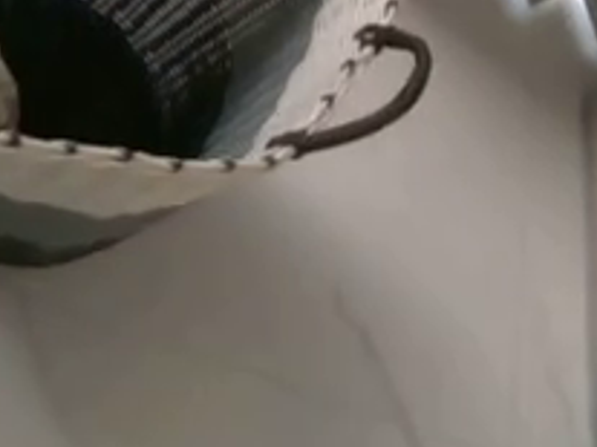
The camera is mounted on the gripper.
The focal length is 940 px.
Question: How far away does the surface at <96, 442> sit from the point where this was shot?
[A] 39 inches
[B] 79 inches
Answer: A

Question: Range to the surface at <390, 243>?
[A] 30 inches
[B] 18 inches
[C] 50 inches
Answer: C

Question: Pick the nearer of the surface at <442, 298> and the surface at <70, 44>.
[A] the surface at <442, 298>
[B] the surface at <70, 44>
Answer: B

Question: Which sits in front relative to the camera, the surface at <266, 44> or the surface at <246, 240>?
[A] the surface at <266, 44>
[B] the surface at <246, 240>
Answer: A

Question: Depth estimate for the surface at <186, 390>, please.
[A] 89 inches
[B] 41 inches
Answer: B

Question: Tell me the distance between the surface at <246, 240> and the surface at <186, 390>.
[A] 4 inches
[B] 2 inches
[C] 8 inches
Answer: C

